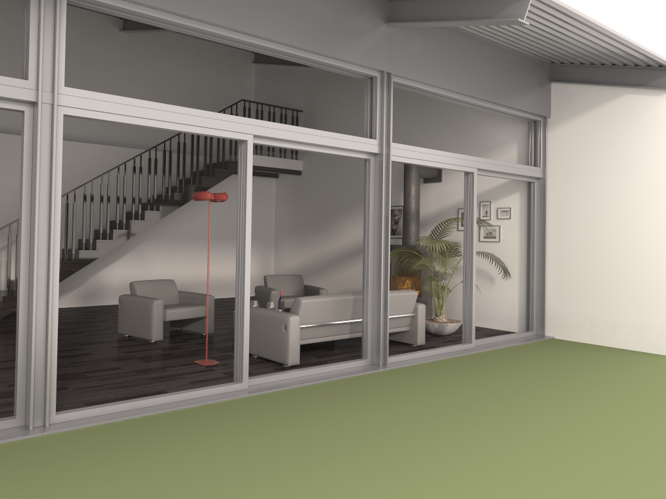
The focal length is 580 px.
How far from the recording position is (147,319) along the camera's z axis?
280 inches

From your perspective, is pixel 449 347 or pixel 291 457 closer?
pixel 291 457

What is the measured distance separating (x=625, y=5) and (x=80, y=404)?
7.63 meters

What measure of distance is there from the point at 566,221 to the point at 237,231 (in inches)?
193

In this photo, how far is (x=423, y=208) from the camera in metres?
9.84

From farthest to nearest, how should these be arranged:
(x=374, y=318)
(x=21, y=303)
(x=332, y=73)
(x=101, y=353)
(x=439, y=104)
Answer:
1. (x=332, y=73)
2. (x=439, y=104)
3. (x=101, y=353)
4. (x=374, y=318)
5. (x=21, y=303)

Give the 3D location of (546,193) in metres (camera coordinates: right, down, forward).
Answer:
(2.96, -0.47, 8.00)

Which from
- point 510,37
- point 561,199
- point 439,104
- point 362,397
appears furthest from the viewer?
point 439,104

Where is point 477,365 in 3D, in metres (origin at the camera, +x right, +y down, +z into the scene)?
(1.54, 1.48, 6.14)

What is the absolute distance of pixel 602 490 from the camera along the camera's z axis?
122 inches

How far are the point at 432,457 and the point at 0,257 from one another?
28.8ft

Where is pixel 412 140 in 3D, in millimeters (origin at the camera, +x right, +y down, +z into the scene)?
(1390, -1523, 10057)

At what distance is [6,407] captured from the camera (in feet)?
14.4

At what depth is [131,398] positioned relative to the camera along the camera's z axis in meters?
4.68

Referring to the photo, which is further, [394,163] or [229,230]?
[229,230]

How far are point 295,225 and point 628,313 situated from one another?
7.15 meters

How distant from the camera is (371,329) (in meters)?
6.02

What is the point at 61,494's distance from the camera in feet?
9.64

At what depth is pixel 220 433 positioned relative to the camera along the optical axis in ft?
12.8

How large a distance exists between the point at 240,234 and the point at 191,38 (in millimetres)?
9420

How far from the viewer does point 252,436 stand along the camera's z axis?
12.6ft

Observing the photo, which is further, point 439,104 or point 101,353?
point 439,104

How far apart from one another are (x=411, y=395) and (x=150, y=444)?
222 centimetres
